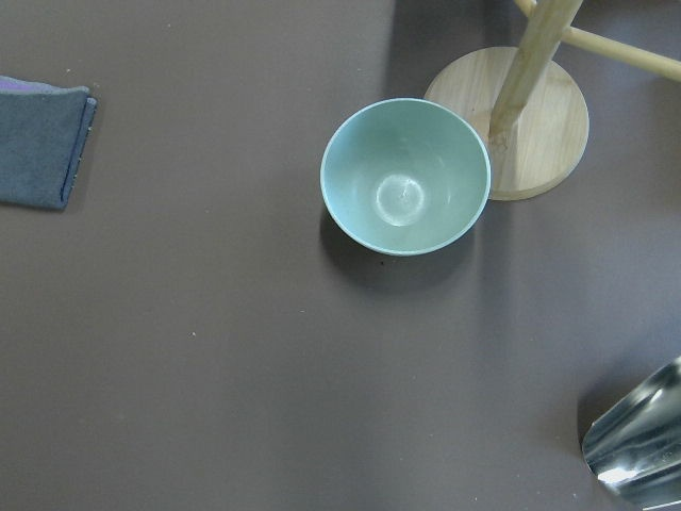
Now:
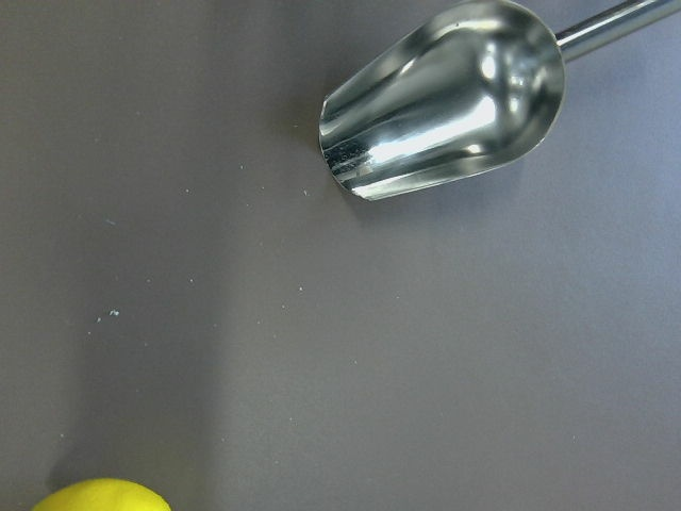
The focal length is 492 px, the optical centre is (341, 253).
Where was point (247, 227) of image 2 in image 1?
out of view
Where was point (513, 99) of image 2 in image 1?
out of view
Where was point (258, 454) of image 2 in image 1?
out of view
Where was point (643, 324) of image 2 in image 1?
out of view
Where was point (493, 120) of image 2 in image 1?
out of view
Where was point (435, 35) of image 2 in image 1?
[678, 371]
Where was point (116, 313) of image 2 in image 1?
out of view
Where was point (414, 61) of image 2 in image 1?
[662, 391]
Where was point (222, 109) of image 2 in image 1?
[497, 427]
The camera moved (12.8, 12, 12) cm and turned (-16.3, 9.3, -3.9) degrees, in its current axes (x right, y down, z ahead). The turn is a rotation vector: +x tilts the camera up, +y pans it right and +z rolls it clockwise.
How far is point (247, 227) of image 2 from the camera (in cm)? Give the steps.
Same point in image 1: out of view, so can't triangulate
Estimated depth ~ 32.0 cm
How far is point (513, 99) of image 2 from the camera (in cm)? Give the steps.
Same point in image 1: out of view, so can't triangulate
Estimated depth ~ 30.1 cm
